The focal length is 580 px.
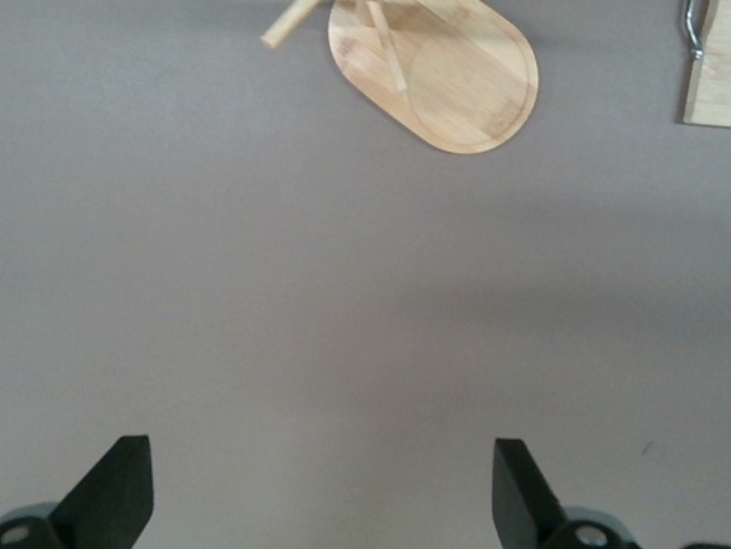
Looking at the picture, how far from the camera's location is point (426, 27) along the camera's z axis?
0.550 m

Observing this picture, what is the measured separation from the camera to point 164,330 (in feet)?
2.062

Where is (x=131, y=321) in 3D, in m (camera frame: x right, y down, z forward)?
(-0.254, 0.051, 0.626)

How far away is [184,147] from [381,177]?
202mm

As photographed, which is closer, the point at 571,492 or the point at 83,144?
the point at 83,144

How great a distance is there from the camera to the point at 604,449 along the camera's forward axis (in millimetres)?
664

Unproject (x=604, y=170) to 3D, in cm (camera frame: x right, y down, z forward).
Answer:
(24.5, -10.7, 59.2)

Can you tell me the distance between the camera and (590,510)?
0.681m

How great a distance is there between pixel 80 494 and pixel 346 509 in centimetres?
60.3

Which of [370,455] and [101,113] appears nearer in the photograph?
[101,113]

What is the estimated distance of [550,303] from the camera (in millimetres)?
625

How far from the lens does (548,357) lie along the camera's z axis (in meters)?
0.639

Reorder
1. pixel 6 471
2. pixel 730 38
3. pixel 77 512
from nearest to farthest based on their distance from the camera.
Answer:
pixel 77 512 → pixel 730 38 → pixel 6 471

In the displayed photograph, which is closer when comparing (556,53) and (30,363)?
(556,53)

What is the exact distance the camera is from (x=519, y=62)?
1.830 ft

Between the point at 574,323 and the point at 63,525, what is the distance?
0.588 m

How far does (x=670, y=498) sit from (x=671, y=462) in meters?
0.046

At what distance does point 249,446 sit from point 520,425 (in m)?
0.306

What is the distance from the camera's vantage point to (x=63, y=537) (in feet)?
0.377

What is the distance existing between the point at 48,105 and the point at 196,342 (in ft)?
0.940

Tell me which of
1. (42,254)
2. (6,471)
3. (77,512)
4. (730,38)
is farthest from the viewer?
(6,471)

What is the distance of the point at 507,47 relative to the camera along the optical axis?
0.554m

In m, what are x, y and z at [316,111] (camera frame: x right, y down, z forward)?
(-0.049, -0.164, 0.578)
